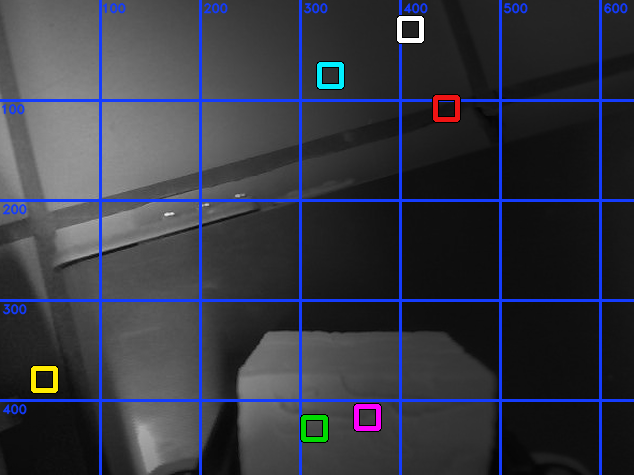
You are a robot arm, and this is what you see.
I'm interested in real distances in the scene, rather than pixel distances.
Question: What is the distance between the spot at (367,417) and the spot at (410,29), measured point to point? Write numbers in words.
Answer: Nine inches

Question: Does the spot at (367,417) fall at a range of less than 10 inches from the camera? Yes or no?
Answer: Yes

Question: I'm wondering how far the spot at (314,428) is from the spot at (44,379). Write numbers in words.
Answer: Seven inches

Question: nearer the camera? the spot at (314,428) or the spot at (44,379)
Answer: The spot at (314,428)

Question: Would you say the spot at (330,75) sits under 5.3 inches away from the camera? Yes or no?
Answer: No

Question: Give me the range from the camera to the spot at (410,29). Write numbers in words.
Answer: Eleven inches

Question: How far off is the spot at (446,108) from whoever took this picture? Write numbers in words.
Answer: Ten inches

